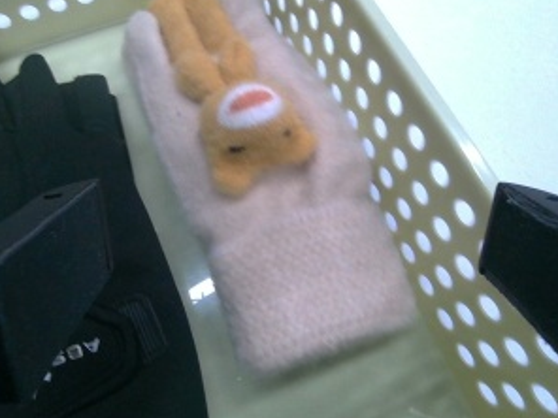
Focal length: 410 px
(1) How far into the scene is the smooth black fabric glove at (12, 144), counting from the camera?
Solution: 16.9 cm.
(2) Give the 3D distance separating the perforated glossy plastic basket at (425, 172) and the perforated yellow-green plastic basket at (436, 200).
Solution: 1.1 cm.
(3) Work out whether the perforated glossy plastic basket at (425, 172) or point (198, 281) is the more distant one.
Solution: Point (198, 281).
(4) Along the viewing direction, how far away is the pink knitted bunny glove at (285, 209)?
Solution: 15.6 cm.
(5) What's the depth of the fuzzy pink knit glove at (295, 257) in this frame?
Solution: 15.1 cm.
